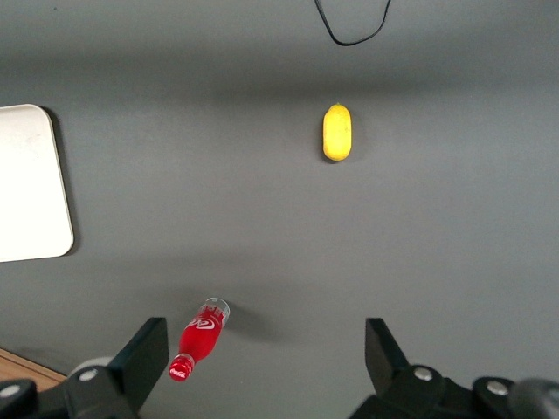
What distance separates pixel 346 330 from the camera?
24.01 inches

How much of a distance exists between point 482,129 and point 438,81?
0.344ft

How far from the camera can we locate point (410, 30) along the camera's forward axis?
533 mm

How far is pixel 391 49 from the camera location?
0.538 m

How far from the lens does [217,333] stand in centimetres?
52.2

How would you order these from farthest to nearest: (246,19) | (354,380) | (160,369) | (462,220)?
1. (354,380)
2. (462,220)
3. (246,19)
4. (160,369)

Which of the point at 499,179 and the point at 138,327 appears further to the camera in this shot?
the point at 138,327

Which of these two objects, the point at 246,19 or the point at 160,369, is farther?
the point at 246,19

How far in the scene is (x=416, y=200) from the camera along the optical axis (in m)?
0.570

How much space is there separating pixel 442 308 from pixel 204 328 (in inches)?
15.71

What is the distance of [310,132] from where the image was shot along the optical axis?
1.836 feet

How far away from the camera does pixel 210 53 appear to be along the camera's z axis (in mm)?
546

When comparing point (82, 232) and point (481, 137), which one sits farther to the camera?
point (82, 232)

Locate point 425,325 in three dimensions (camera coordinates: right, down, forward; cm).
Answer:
(24.5, 20.6, 60.6)

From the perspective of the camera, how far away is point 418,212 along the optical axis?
573 millimetres

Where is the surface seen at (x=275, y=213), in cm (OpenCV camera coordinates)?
(-1.5, 1.1, 58.1)

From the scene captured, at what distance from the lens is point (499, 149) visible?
0.557 meters

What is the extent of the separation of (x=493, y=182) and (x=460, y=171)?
0.183 ft

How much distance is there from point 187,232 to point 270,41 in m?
0.337

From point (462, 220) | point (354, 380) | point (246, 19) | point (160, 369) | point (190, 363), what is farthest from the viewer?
point (354, 380)

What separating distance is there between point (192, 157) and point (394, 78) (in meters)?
0.346

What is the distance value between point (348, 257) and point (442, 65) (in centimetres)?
33.8

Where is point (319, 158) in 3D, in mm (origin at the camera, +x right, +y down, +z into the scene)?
(56, -79, 565)
